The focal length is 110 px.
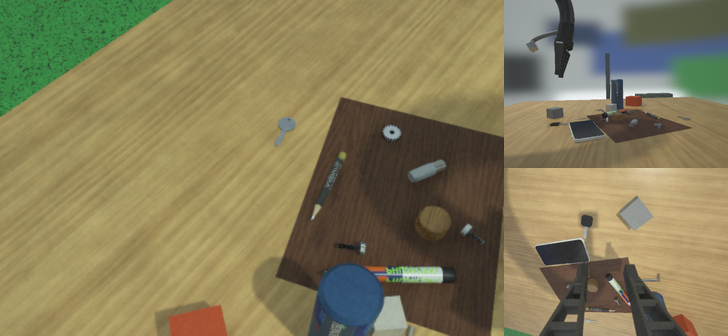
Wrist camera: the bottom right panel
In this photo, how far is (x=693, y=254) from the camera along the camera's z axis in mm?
279

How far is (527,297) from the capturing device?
43.0cm

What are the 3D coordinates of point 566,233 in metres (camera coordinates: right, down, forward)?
(-0.127, -0.048, 0.264)

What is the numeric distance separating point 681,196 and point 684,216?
0.124ft

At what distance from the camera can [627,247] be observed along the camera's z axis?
27.9cm

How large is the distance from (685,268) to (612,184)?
250 millimetres

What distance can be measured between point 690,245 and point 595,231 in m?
0.204

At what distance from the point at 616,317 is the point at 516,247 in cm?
41.1

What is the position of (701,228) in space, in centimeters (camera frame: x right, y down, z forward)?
(16.0, -4.9, 24.6)

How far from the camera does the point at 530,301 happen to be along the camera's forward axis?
0.443 m

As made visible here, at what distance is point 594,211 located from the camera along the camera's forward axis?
23.3cm

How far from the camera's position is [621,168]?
7.50 inches

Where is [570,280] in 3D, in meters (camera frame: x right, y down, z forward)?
(-0.150, 0.089, 0.355)

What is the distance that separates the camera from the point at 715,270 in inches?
11.80

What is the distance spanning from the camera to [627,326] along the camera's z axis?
464 millimetres

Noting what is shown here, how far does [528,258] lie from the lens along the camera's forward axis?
0.317 meters
